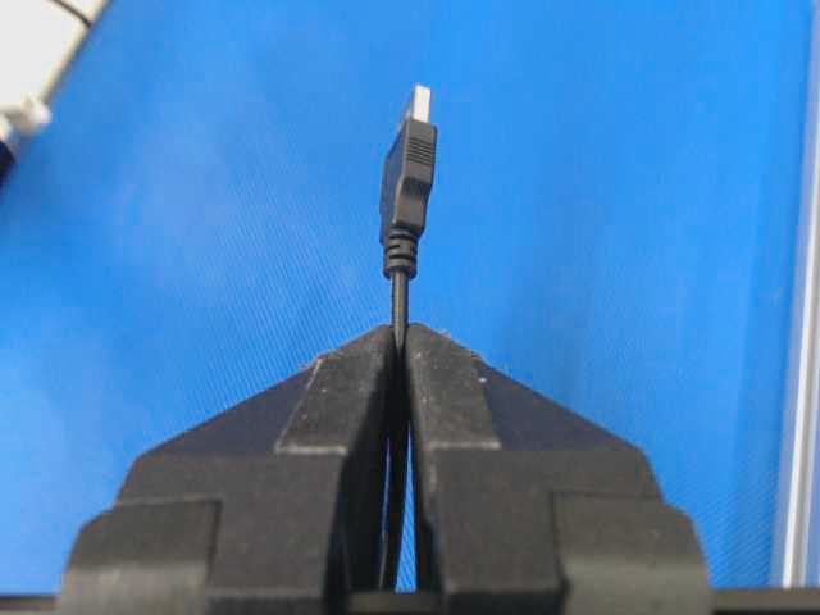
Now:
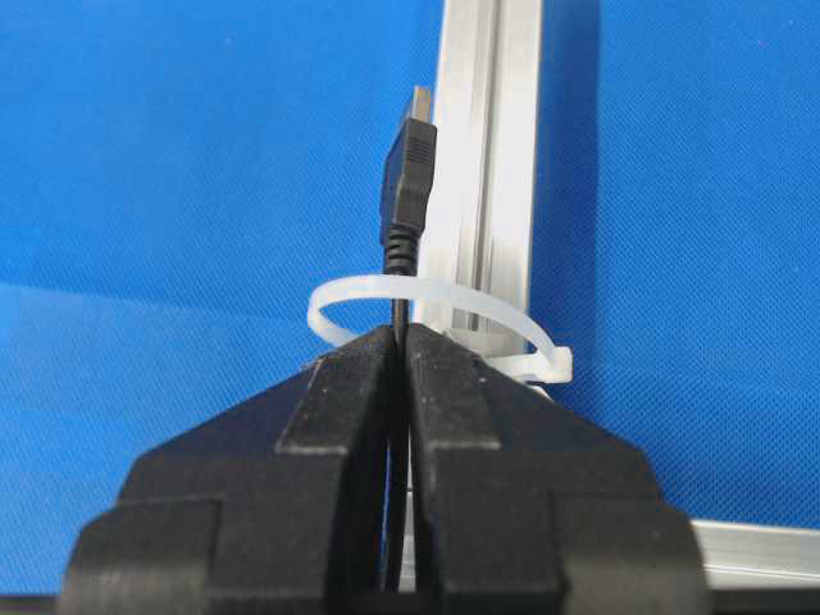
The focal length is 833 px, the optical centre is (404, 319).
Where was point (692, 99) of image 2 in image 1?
out of view
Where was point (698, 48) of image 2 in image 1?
out of view
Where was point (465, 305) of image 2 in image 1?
out of view
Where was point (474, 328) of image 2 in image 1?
out of view
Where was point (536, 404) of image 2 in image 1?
on the gripper
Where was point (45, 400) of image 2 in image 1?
out of view
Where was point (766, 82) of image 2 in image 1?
out of view
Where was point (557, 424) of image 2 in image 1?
on the gripper
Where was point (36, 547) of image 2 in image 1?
out of view
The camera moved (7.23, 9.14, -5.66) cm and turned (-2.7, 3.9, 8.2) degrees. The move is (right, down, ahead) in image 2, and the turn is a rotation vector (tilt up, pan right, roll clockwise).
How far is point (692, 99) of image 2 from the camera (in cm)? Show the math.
In image 1: out of view, so can't triangulate
Estimated depth: about 26.8 cm
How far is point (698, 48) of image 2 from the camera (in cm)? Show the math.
In image 1: out of view, so can't triangulate
Estimated depth: about 27.6 cm
